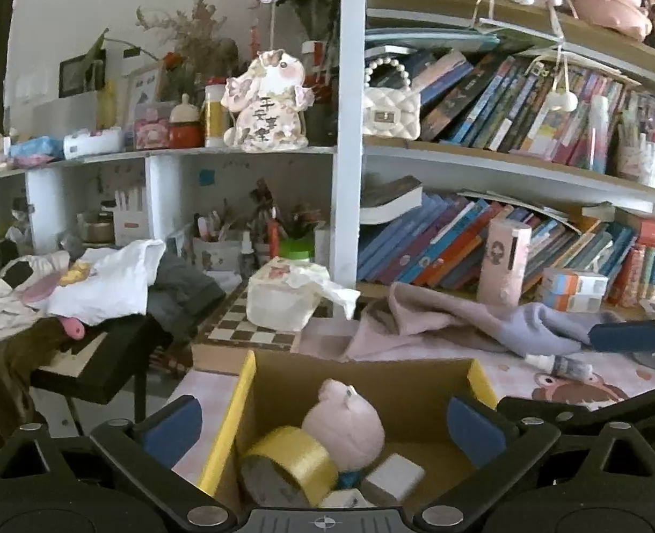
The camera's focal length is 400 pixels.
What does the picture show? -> It shows a gripper's view of an open box on a table in front of crowded shelves of books and ornaments.
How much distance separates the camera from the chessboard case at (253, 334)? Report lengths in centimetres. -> 57.5 cm
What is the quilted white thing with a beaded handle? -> It is a small white handbag standing on a shelf.
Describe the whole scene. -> A cluttered room has white shelves filled with books, jars, dried flowers and ornaments. In front of them, a table holds an open box with a few items inside, a pack of tissues and a crumpled cloth. Clothes are piled up on the left, and dark gripper parts show along the bottom.
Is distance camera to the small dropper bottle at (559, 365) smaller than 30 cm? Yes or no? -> no
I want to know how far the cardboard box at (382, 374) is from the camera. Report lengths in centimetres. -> 40.1 cm
